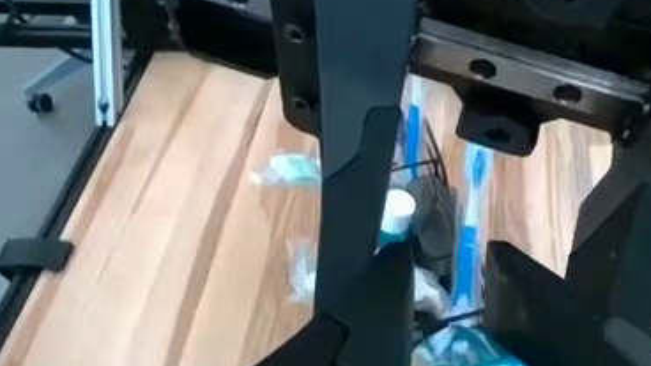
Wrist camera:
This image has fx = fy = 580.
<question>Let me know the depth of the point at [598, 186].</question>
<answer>Around 13.1cm.</answer>
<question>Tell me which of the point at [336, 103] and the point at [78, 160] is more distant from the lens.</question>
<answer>The point at [78, 160].</answer>
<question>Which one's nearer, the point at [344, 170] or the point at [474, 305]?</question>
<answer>The point at [344, 170].</answer>
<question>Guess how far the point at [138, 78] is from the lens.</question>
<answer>Around 62.6cm.</answer>
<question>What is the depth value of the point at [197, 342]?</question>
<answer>Around 44.4cm.</answer>
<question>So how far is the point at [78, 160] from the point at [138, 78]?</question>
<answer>Around 11.1cm.</answer>
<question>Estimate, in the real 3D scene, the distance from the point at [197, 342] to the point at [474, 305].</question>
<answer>Around 21.8cm.</answer>
